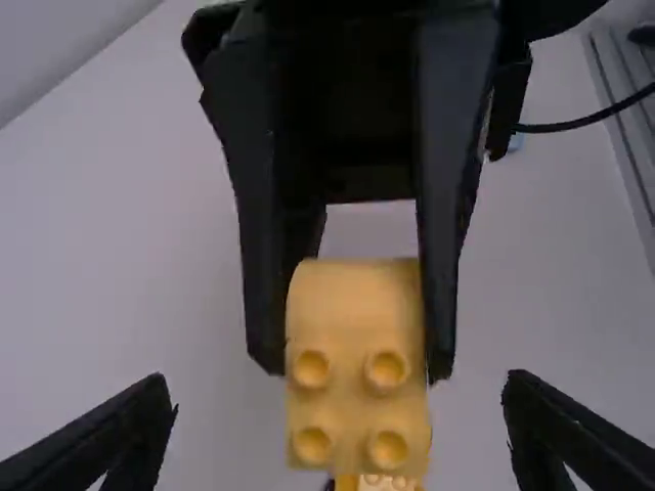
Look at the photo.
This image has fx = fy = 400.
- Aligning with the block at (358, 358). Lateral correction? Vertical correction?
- 0.4cm to the right; 1.7cm up
